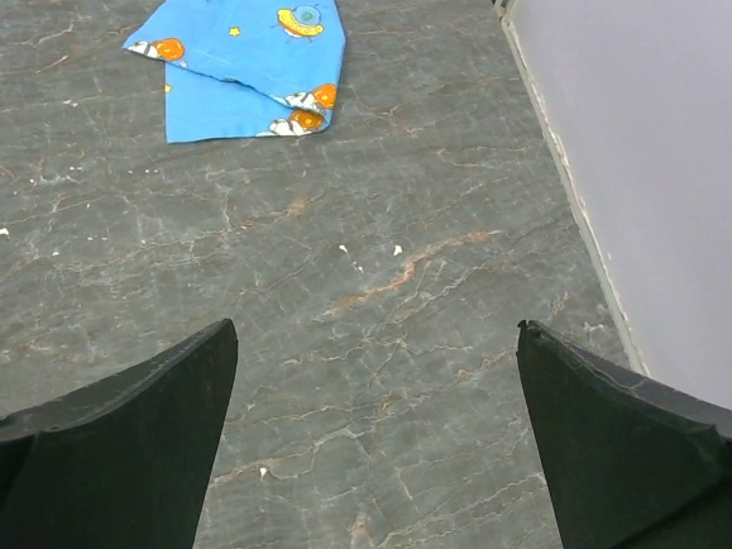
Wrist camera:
Estimate depth: pixel column 568, row 315.
(A) 42 cm
(B) 30 cm
(C) 21 cm
(D) 15 cm
Answer:
A
Pixel column 242, row 483 is less than 80 cm from camera, true?
(A) Yes
(B) No
Answer:
A
Pixel column 652, row 127 is how far from the camera?
(A) 41 cm
(B) 7 cm
(C) 23 cm
(D) 12 cm
Answer:
A
distance camera pixel column 544, row 415
(A) 13 cm
(B) 8 cm
(C) 5 cm
(D) 3 cm
Answer:
A
Taking 20 cm as the threshold, is pixel column 181, row 466 beyond it from the camera?
(A) Yes
(B) No
Answer:
B
Is pixel column 711, row 79 set back farther from the camera than pixel column 640, row 49?
(A) Yes
(B) No
Answer:
B
